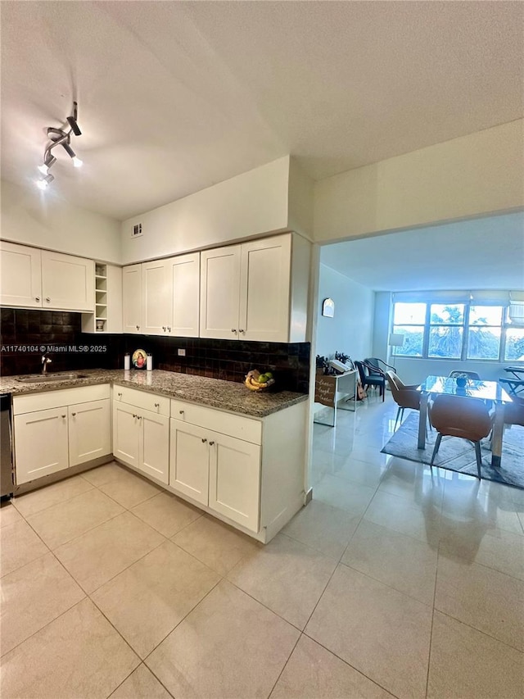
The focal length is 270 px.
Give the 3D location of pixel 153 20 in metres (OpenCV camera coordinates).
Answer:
(-0.43, -1.31, 1.10)

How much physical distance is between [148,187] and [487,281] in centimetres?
685

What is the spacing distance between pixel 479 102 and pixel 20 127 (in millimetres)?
2658

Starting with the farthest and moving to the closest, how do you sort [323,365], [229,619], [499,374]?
1. [499,374]
2. [323,365]
3. [229,619]

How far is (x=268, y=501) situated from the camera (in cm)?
193

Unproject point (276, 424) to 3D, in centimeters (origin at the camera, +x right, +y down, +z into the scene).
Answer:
(10, 53, 196)

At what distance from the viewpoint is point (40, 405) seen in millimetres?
2455

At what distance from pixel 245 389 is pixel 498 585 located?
2067 millimetres

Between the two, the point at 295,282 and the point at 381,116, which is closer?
the point at 381,116

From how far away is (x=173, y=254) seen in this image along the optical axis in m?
2.76

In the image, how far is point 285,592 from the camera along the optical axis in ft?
5.20

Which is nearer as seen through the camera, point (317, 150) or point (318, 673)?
point (318, 673)

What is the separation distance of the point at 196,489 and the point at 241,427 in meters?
0.76

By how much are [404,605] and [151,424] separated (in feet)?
7.26

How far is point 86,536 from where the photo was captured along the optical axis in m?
1.96

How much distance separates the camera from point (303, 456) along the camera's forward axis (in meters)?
2.35

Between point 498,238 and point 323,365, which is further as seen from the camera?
point 323,365

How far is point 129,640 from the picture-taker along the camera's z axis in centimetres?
132

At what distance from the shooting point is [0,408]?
7.43ft

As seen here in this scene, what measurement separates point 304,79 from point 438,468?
3.65m

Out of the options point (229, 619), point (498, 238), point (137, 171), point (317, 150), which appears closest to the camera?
point (229, 619)

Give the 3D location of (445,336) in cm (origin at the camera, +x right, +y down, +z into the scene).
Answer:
(500, -36, 745)

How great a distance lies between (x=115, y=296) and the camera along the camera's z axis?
10.9 ft
